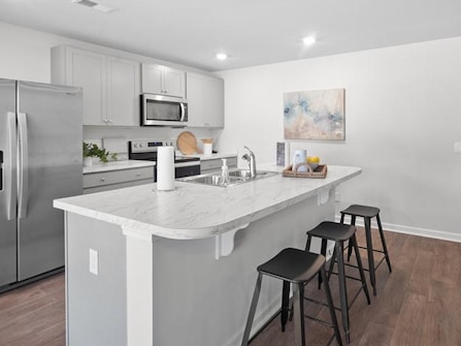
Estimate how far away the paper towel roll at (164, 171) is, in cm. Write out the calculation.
Edge pixels: (165, 145), (165, 191)
Actual span ≈ 27.9 cm
Span in pixels = 191 - 145 = 46 px
Focal length ≈ 310 px
Depth = focal length * actual span / span in pixels = 310 * 27.9 / 46 = 188.0 cm
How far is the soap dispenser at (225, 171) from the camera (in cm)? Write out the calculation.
Edge pixels: (224, 158), (224, 185)
Actual span ≈ 20.3 cm
Span in pixels = 185 - 158 = 27 px
Depth = focal length * actual span / span in pixels = 310 * 20.3 / 27 = 233.1 cm
